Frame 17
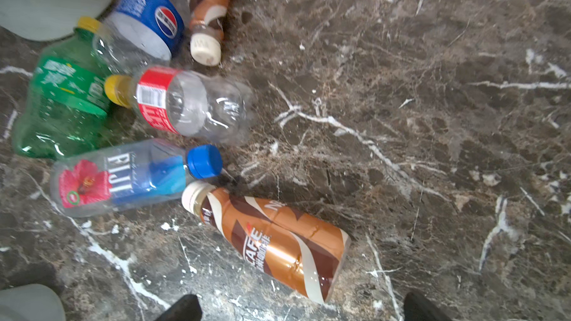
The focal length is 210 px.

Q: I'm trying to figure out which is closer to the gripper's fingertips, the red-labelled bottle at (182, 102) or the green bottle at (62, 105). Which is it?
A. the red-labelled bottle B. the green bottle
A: A
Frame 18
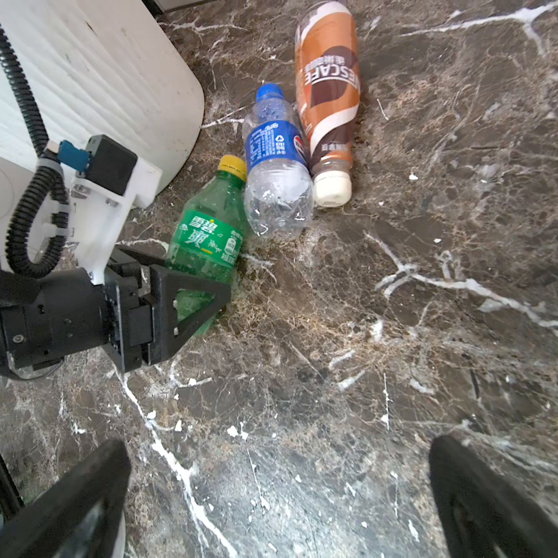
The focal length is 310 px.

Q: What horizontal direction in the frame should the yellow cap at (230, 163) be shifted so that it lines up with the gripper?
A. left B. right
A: B
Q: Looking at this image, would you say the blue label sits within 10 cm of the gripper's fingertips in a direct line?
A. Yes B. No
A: B
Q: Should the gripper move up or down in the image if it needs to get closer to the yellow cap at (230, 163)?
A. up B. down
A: A
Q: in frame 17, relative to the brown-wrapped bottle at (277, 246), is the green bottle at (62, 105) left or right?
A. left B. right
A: A
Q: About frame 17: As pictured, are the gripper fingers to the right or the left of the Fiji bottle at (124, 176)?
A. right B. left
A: A
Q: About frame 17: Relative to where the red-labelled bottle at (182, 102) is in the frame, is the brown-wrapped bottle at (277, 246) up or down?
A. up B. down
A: B
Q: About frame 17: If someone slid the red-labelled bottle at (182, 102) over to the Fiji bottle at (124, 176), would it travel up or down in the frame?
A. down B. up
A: A
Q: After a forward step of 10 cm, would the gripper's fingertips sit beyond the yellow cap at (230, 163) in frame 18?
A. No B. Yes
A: A
